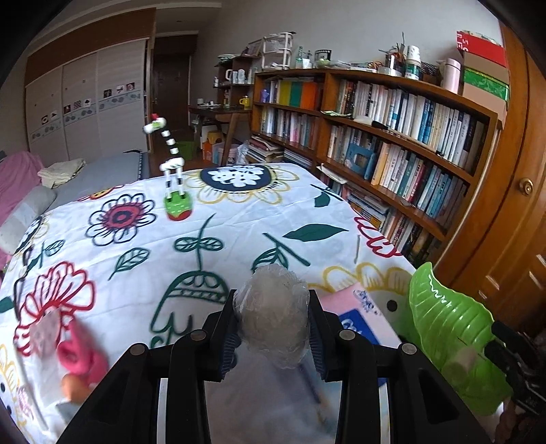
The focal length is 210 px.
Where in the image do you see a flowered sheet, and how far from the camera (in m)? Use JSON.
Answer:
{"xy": [239, 225], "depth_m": 0.314}

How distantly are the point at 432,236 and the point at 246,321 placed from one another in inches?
35.64

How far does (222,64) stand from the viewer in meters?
1.730

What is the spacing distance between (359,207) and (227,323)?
106.1 centimetres

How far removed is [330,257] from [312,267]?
1.45 inches

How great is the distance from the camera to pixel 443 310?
21.6 centimetres

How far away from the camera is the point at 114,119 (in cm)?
207.2

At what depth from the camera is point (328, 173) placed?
1.017m

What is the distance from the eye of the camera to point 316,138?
1.023 metres

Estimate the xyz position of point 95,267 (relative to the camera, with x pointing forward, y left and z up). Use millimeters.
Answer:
(214, 252, -37)

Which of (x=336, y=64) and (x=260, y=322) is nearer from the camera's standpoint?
(x=260, y=322)

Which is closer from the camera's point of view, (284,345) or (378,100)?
(284,345)

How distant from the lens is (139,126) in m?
2.396

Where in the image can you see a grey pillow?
(24, 212)

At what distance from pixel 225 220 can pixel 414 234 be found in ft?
2.746

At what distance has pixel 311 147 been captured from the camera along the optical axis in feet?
3.883

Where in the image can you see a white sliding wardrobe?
(85, 106)

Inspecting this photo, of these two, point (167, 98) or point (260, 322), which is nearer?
point (260, 322)

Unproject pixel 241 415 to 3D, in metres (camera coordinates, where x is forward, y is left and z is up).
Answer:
(0.131, 0.028, -0.148)

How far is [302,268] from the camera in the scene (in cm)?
26.5
